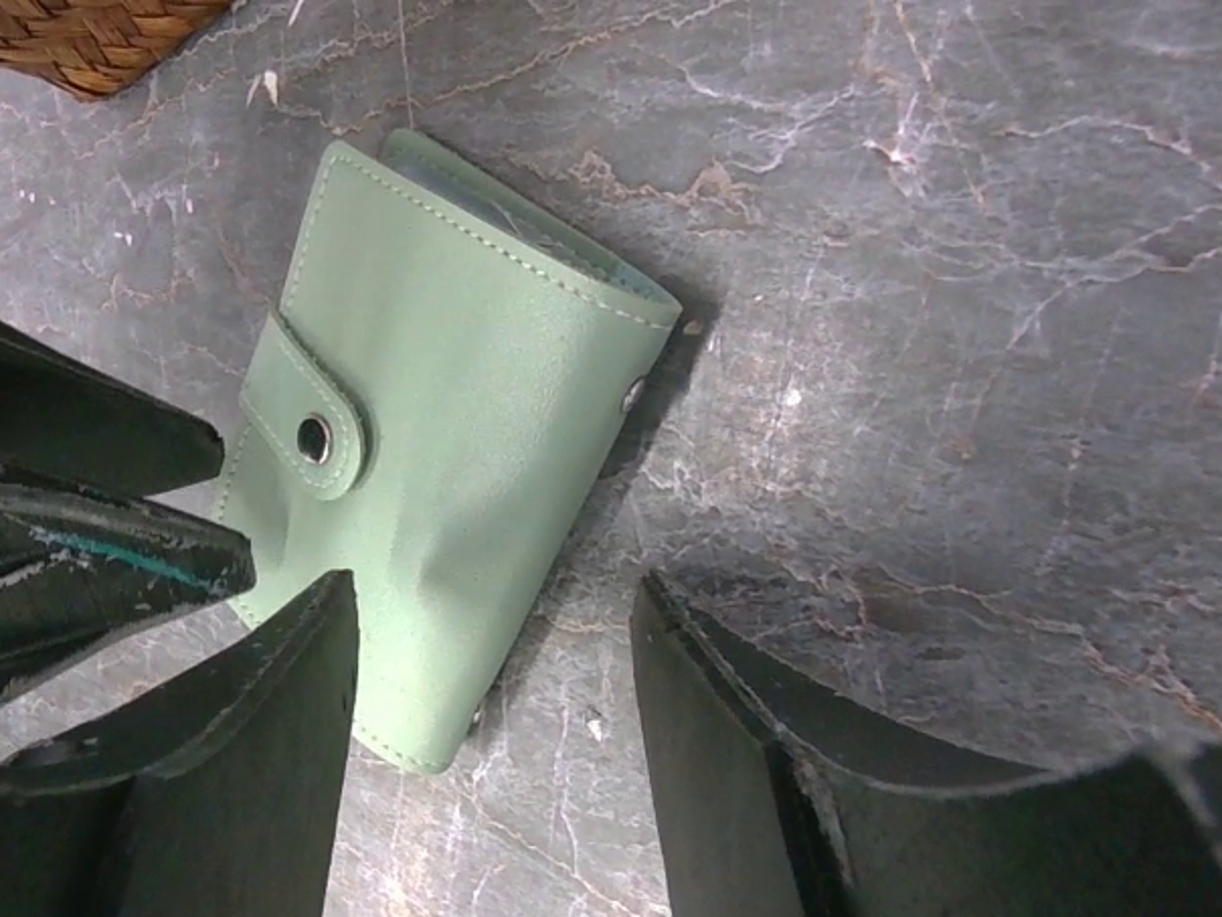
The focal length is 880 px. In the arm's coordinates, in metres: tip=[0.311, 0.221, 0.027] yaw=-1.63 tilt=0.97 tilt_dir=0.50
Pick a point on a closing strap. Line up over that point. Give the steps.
Closing strap: pixel (302, 413)
Where the gripper would land: (511, 582)
Offset right in the image: about -0.045 m
Offset up in the image: about 0.028 m
Image right, in the arm's axes = (cos(yaw), sin(yaw)) = (cos(-1.63), sin(-1.63)) = (-0.059, -0.998)
Image up, in the arm's axes = (-sin(yaw), cos(yaw)) = (0.998, -0.059)
Move = offset right * image right + offset up * image up = -0.045 * (-0.059, -0.998) + 0.028 * (0.998, -0.059) = (0.031, 0.043) m
New position = tip + move = (0.311, 0.221) + (0.031, 0.043) = (0.342, 0.264) m
Distance to move = sqrt(0.031^2 + 0.043^2) = 0.053 m
Lined up to begin with (within 0.02 m)? 0.053 >= 0.02, so no
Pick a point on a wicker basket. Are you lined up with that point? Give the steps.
Wicker basket: pixel (88, 45)
Where the gripper would land: (511, 582)
Offset right in the image: about -0.125 m
Offset up in the image: about 0.117 m
Image right, in the arm's axes = (cos(yaw), sin(yaw)) = (cos(-1.63), sin(-1.63)) = (-0.059, -0.998)
Image up, in the arm's axes = (-sin(yaw), cos(yaw)) = (0.998, -0.059)
Move = offset right * image right + offset up * image up = -0.125 * (-0.059, -0.998) + 0.117 * (0.998, -0.059) = (0.124, 0.118) m
New position = tip + move = (0.311, 0.221) + (0.124, 0.118) = (0.435, 0.339) m
Distance to move = sqrt(0.124^2 + 0.118^2) = 0.171 m
Lined up (within 0.02 m)? 0.171 >= 0.02, so no
